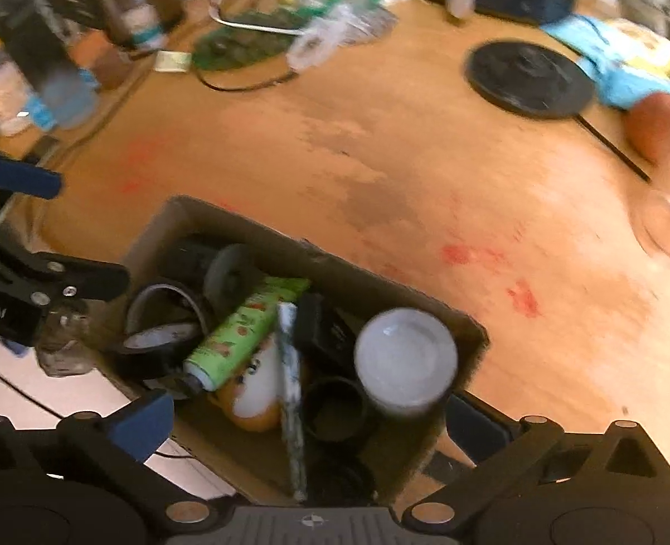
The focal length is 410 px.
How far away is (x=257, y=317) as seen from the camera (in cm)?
25.8

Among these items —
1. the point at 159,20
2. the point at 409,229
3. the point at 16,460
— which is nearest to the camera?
the point at 16,460

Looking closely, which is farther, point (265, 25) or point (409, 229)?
point (265, 25)

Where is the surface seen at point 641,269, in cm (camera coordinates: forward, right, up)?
(28.9, 26.8, 0.5)

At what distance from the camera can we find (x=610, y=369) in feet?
0.847

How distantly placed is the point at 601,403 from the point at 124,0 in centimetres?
101.0

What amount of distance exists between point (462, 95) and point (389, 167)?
139mm

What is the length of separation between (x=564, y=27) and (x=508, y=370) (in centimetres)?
54.2

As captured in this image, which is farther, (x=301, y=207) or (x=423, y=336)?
(x=301, y=207)

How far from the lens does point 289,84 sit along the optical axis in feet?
1.557

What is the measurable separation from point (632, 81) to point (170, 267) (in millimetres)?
540

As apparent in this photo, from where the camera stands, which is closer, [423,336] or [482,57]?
[423,336]

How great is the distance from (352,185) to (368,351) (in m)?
0.186

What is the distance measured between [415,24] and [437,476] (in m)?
0.559

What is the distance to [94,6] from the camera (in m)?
0.662

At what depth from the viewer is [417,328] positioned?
0.231 m

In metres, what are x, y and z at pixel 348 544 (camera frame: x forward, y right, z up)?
(0.049, 0.002, -0.037)

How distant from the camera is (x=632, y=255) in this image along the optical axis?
297mm

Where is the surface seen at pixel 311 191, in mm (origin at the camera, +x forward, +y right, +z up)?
(377, -21, 75)

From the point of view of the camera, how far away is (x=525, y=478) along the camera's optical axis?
0.065m

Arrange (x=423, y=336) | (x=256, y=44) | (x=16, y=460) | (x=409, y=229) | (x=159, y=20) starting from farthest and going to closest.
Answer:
1. (x=159, y=20)
2. (x=256, y=44)
3. (x=409, y=229)
4. (x=423, y=336)
5. (x=16, y=460)

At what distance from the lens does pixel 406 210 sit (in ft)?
1.143

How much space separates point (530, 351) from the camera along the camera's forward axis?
10.90 inches
